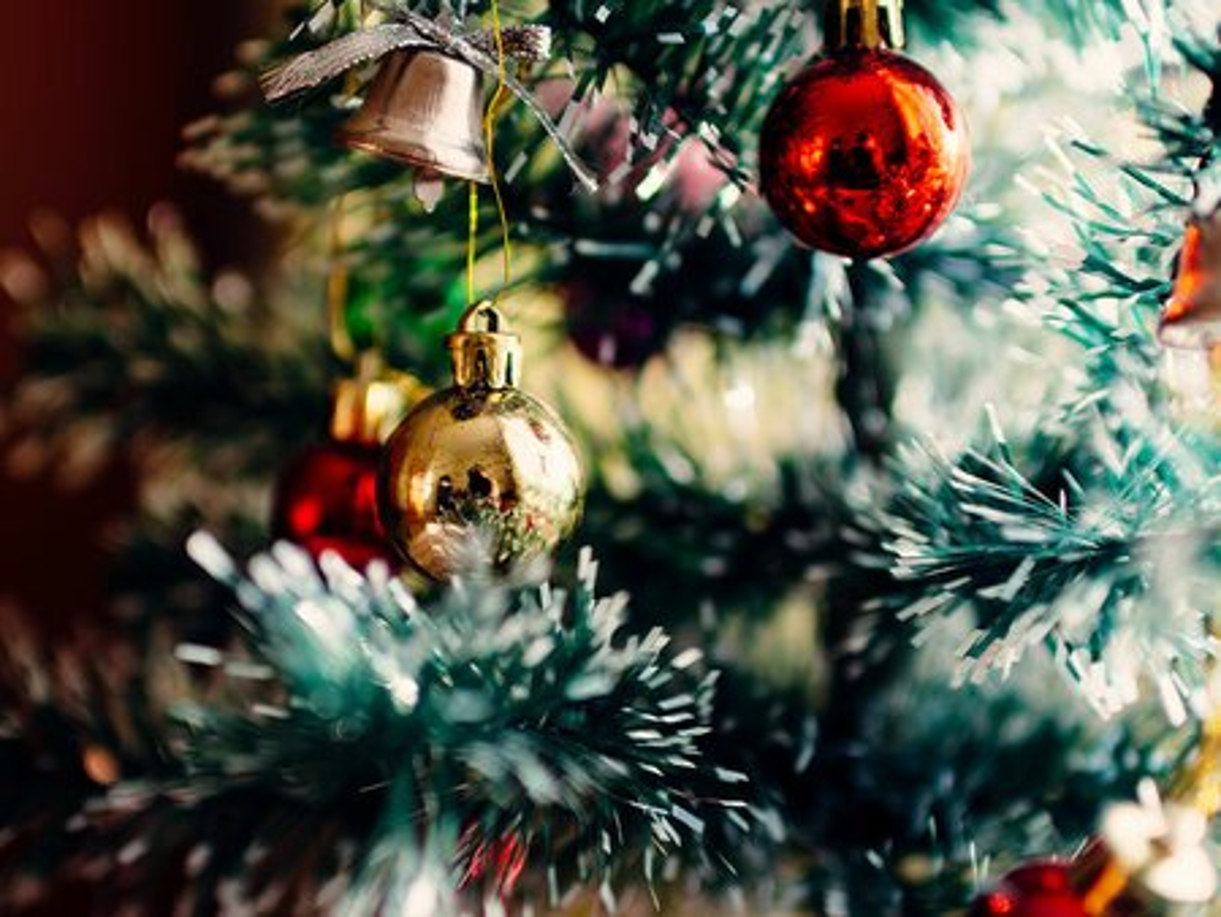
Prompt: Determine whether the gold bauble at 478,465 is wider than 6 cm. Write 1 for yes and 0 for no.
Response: 0

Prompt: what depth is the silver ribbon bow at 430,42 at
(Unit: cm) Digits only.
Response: 34.8

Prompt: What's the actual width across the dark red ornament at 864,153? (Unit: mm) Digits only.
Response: 30

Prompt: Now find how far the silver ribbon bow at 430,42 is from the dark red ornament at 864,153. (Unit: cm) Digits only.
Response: 6.7

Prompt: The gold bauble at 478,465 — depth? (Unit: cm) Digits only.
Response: 34.7

